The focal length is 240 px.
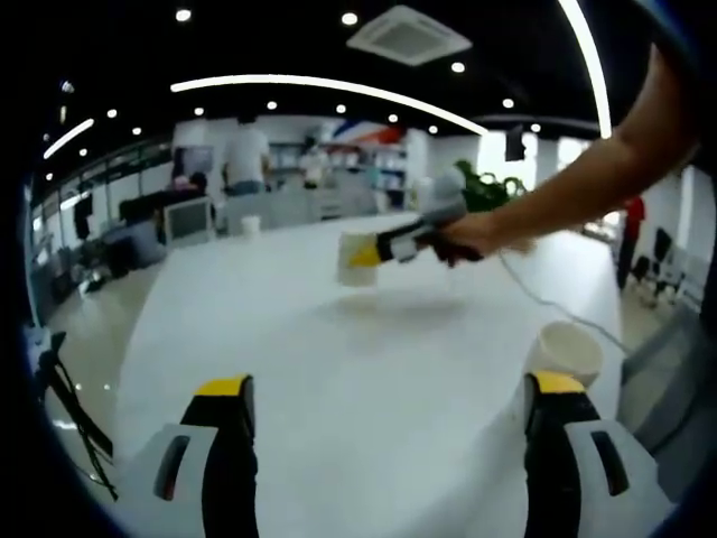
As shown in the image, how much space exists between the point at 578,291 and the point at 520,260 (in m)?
0.240

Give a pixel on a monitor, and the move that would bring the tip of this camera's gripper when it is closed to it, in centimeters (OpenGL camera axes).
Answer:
(187,220), offset (-156.9, 49.5, -128.3)

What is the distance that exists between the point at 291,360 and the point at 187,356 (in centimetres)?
17.4

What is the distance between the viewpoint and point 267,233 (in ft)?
3.018

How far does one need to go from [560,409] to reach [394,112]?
648.1 cm

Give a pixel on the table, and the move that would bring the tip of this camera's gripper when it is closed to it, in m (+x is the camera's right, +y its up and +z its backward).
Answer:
(336, 381), offset (-0.051, -0.074, -0.134)

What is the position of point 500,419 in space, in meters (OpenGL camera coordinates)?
(0.127, -0.156, -0.200)

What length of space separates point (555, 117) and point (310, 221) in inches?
187.15

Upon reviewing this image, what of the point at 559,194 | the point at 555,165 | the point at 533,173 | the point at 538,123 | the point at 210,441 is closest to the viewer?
the point at 210,441

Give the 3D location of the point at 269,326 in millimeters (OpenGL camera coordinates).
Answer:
(-181, -82, -346)

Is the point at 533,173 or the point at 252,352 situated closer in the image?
the point at 252,352

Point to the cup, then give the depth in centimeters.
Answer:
(354,275), 36.8 centimeters

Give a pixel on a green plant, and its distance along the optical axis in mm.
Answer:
[494, 184], 709 mm

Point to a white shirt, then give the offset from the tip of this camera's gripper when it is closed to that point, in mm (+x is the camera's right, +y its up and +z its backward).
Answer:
[248,157], offset (-1284, 1179, -1693)

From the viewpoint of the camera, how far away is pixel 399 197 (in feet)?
19.383

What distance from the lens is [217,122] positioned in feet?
10.257

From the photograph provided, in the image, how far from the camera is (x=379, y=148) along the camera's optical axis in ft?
17.415

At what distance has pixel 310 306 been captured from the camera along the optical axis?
16.16 inches

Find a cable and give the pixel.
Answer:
(537, 298)

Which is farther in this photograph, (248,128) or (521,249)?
(248,128)

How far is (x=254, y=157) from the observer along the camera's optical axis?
6.118ft

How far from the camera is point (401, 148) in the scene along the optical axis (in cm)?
558.1

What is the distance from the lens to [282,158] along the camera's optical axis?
13.731 feet
